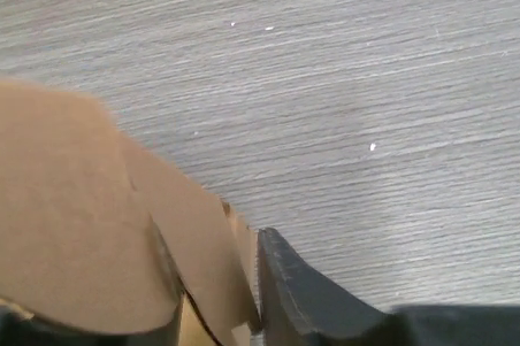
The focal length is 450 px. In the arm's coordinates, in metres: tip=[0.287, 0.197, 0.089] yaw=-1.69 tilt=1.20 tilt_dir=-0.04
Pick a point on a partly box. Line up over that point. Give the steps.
Partly box: at (8, 200)
Where the gripper would land: (219, 237)
Error right in the picture ≈ -0.006 m
Error up in the picture ≈ -0.015 m (as if seen from straight overhead; perspective puts the point's pixel above the landing spot)
Picture right, in the arm's axes = (cos(yaw), sin(yaw)) = (cos(-1.69), sin(-1.69)) = (-0.119, -0.993)
Picture up, in the arm's axes = (-sin(yaw), cos(yaw)) = (0.993, -0.119)
Move = error right * picture right + error up * picture up = -0.006 * (-0.119, -0.993) + (-0.015) * (0.993, -0.119) = (-0.014, 0.008) m
Goal = tip + move = (0.287, 0.197) + (-0.014, 0.008) = (0.273, 0.205) m
Distance to move = sqrt((-0.014)^2 + 0.008^2) = 0.016 m
Lined up before moving (within 0.02 m)? 0.016 < 0.02, so yes
